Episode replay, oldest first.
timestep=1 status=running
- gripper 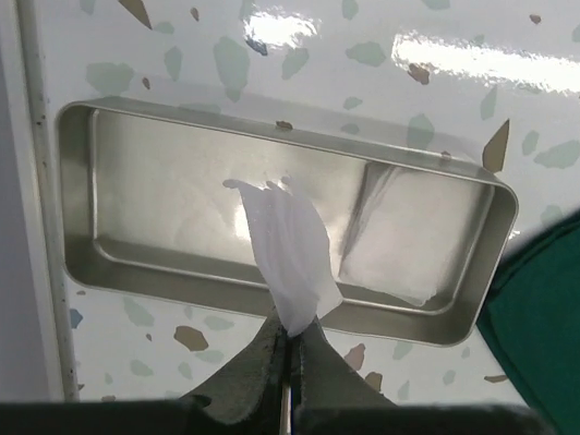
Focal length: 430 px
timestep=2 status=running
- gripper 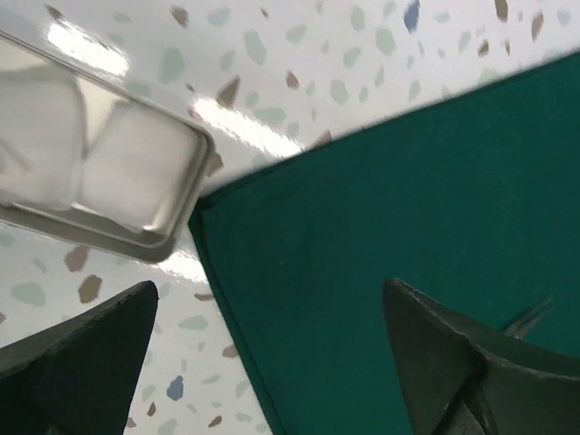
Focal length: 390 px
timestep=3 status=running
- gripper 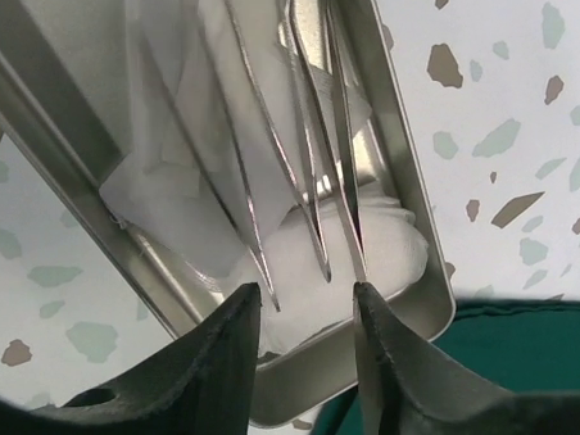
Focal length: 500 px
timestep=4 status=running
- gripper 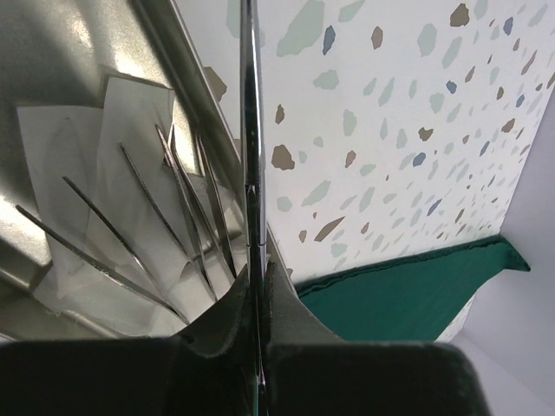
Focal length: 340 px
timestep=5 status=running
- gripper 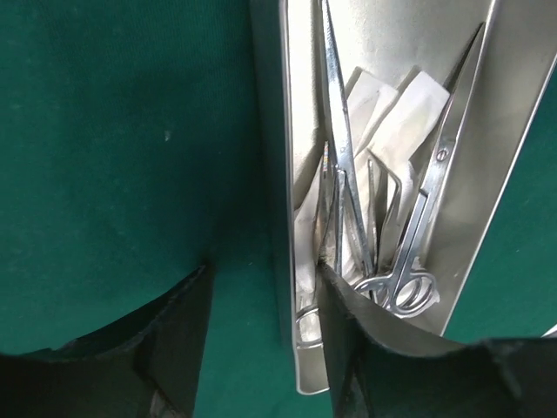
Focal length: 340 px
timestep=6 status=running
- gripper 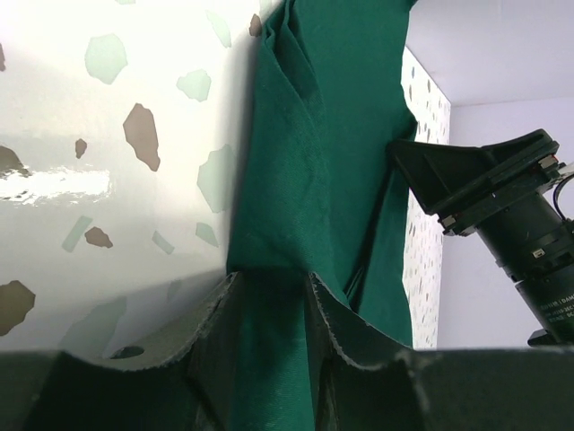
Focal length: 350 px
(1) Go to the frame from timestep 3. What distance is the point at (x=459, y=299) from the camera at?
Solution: 22.7 cm.
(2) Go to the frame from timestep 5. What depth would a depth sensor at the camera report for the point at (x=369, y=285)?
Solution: 16.2 cm.
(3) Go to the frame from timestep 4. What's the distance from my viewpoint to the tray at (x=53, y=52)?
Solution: 9.2 cm.
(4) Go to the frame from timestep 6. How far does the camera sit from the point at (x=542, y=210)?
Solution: 26.5 cm.
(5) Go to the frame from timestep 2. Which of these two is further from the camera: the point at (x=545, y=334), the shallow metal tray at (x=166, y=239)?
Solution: The point at (x=545, y=334).
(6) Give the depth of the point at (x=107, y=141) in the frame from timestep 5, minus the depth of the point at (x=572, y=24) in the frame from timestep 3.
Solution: -6.9 cm.
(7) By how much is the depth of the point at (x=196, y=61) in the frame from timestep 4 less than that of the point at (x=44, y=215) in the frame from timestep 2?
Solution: 11.3 cm.
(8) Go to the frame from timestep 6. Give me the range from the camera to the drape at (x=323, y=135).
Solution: 18.5 cm.
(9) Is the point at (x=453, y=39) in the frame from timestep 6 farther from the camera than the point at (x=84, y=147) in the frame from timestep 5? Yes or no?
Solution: Yes.
